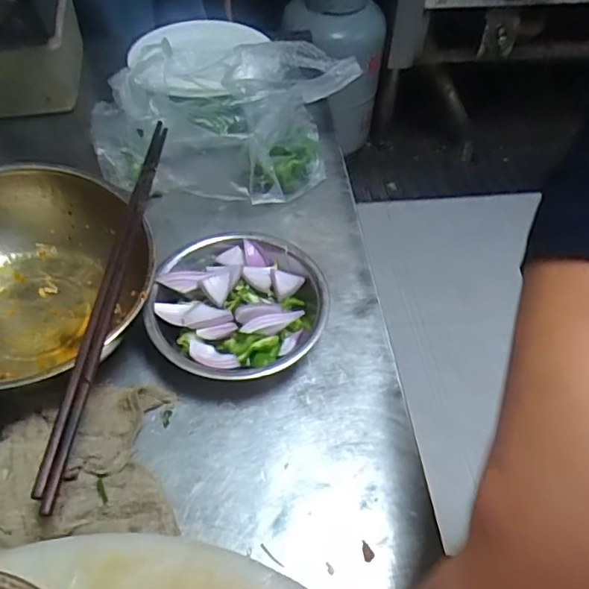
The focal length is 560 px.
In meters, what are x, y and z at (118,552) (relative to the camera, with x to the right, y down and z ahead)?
(-0.108, 0.158, 0.342)

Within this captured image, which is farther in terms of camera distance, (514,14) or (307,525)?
(514,14)

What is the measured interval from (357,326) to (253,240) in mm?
140

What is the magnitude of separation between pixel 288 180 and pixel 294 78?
0.150 m

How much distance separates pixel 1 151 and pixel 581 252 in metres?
0.707

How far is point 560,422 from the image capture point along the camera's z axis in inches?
8.92

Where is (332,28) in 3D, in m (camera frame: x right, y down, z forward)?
(0.112, -0.778, 1.629)

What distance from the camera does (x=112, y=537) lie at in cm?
35.0

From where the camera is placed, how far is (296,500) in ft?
1.489

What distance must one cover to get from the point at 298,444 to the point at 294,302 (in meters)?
0.138

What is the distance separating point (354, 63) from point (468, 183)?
1518 mm

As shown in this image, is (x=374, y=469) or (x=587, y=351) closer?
(x=587, y=351)

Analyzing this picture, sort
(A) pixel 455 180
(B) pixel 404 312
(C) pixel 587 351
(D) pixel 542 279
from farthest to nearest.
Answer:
(A) pixel 455 180 > (B) pixel 404 312 > (D) pixel 542 279 > (C) pixel 587 351

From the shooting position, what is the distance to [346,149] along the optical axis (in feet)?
6.127

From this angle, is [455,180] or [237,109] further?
[455,180]

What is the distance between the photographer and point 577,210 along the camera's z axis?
26.8cm

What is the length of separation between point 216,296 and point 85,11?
66.8 centimetres

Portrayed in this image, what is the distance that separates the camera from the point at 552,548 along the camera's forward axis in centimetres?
21.1

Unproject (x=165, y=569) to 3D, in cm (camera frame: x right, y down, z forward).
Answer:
(-7.8, 16.7, 33.7)

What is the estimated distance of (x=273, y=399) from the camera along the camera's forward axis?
51.3 cm

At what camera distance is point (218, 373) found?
1.575 feet

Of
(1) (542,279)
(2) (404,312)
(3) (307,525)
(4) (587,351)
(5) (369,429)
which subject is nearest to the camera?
(4) (587,351)

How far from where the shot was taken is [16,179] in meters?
0.547
